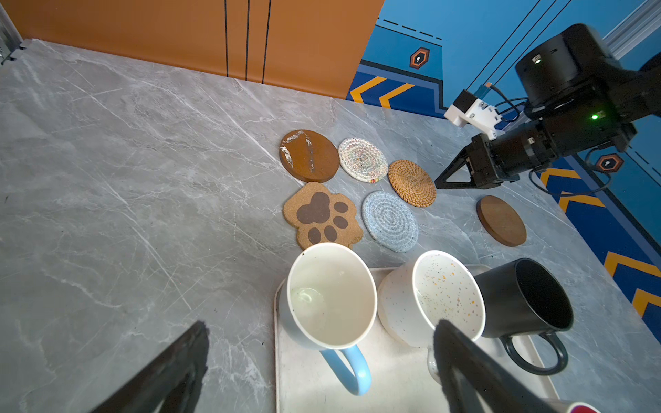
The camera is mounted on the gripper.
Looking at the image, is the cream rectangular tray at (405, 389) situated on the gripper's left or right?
Right
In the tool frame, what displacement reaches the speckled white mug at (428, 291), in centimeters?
15.0cm to the right, then 16.1cm down, then 17.3cm forward
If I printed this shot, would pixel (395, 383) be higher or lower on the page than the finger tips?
Lower
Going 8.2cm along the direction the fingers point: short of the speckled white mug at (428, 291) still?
Yes
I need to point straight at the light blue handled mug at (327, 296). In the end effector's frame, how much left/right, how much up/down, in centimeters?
0.8cm to the right, then 13.8cm down
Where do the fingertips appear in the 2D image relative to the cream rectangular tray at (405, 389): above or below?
Above
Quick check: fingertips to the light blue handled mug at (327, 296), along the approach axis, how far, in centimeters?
14.6cm
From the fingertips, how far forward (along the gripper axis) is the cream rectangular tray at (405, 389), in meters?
0.091m
